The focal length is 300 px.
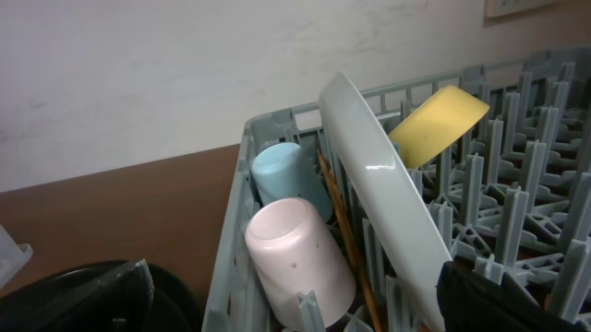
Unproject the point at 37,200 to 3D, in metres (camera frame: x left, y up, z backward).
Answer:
(0.535, -0.074, -0.621)

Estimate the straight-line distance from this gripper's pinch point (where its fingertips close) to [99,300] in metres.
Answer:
0.052

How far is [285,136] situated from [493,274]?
1.081 feet

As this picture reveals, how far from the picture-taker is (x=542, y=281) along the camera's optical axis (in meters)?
0.229

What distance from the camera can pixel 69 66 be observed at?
1.851 ft

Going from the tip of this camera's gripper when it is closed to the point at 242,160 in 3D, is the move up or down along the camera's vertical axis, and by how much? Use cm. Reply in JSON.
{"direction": "up", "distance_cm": 4.1}

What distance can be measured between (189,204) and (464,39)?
22.01 inches

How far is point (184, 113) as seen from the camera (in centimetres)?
60.9

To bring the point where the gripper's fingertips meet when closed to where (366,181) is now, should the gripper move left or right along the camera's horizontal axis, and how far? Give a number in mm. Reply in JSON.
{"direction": "right", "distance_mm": 33}

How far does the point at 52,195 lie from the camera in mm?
627

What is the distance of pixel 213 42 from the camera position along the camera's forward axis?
544 millimetres

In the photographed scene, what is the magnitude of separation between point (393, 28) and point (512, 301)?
554 millimetres

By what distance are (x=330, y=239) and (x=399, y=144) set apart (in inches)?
6.02

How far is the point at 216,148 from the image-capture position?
64.7 centimetres

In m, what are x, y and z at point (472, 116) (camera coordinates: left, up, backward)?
(-0.180, 0.049, -0.299)

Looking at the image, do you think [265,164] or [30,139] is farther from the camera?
[30,139]

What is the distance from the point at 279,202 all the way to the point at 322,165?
205mm

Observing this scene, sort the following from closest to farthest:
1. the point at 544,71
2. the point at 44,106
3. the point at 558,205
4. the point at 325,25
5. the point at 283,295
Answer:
the point at 283,295 → the point at 558,205 → the point at 544,71 → the point at 325,25 → the point at 44,106

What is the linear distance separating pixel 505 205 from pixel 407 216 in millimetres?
151

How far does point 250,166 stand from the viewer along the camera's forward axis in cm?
33.8

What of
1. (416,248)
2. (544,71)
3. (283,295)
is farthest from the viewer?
(544,71)

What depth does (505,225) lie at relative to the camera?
0.230m

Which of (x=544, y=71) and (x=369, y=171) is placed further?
(x=544, y=71)

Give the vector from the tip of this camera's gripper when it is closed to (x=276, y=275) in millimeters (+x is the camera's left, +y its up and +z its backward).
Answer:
(11, -43, -116)

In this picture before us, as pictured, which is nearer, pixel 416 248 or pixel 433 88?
pixel 416 248

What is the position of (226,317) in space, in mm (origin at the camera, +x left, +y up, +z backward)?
(40, -91, -179)

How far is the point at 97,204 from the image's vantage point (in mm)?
548
